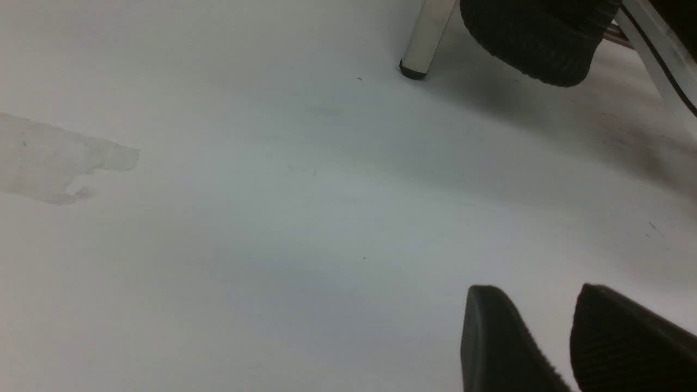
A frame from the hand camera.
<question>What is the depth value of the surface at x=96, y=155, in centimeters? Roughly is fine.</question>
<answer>26 centimeters</answer>
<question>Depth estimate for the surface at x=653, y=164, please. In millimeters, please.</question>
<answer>392 millimeters</answer>
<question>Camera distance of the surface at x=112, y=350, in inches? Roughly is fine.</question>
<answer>8 inches</answer>
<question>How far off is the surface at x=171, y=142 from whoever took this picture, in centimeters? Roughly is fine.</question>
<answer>27 centimeters</answer>
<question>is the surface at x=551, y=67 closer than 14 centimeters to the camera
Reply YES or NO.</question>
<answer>NO</answer>
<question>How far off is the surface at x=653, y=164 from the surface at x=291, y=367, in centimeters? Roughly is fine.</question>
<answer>34 centimeters</answer>
